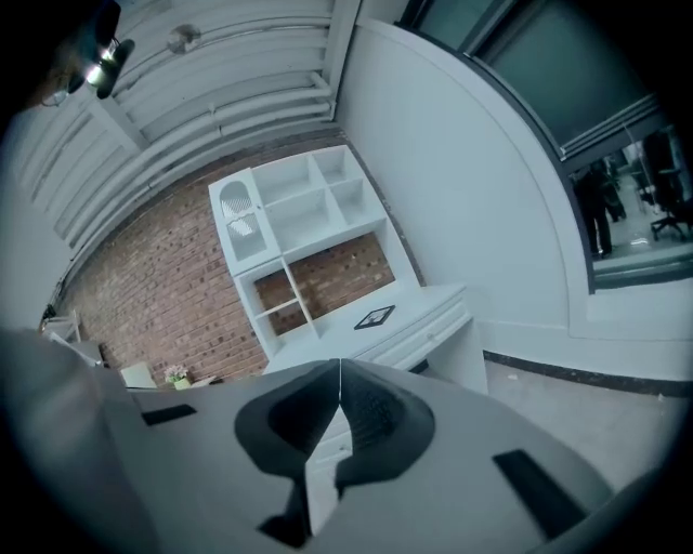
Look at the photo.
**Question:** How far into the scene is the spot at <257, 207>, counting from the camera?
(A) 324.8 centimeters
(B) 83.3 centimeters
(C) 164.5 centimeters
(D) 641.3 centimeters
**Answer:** B

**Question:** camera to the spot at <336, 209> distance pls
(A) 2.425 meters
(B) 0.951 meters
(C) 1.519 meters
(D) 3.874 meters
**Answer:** B

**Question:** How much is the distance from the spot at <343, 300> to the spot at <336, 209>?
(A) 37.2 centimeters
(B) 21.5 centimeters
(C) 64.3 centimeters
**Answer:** C

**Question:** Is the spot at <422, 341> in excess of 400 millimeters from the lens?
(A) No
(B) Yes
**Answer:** B

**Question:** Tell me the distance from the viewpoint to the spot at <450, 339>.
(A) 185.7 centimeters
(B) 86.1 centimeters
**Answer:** B

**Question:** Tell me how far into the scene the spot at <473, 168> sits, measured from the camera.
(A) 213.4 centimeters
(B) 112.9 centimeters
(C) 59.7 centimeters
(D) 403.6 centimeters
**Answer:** C

